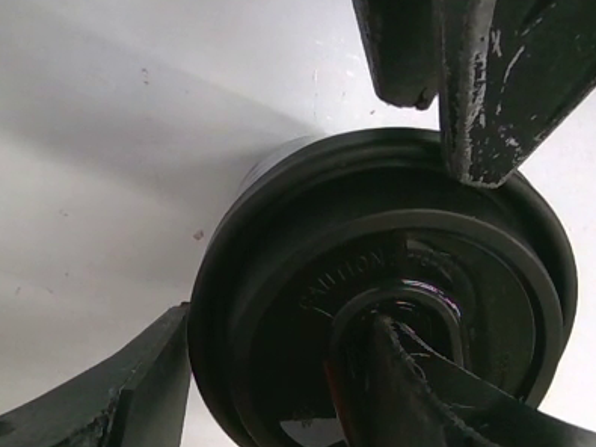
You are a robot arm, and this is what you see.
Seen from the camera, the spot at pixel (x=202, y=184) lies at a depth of 21.8 cm.
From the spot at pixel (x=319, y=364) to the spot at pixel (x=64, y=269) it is 12.3 cm.
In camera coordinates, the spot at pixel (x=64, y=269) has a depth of 21.0 cm.
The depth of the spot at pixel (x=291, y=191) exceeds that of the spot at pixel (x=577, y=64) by 2.2 cm.
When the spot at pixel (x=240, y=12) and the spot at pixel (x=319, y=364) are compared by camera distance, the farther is the spot at pixel (x=240, y=12).
